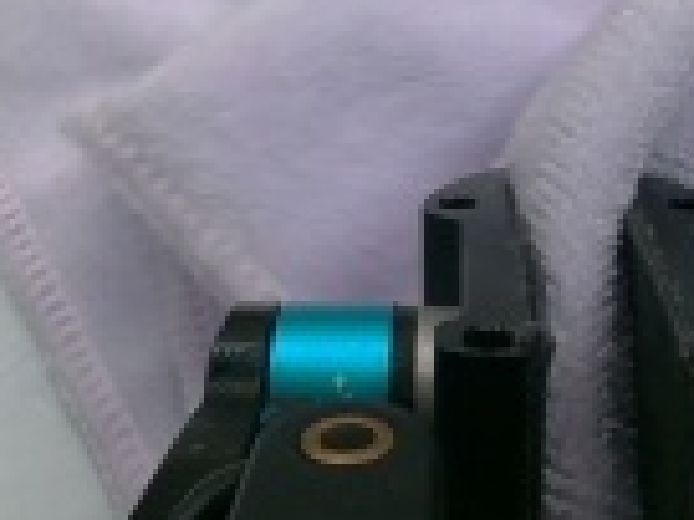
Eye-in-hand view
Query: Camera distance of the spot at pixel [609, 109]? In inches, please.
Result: Approximately 4.2 inches.
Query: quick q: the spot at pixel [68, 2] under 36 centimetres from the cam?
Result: Yes
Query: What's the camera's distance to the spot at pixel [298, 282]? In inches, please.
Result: 5.2 inches.
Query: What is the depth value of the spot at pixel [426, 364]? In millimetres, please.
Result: Somewhere near 84 millimetres.
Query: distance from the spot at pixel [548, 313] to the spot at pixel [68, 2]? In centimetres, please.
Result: Around 12.3 centimetres.
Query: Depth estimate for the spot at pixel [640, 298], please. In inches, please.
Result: The spot at pixel [640, 298] sits about 3.6 inches away.
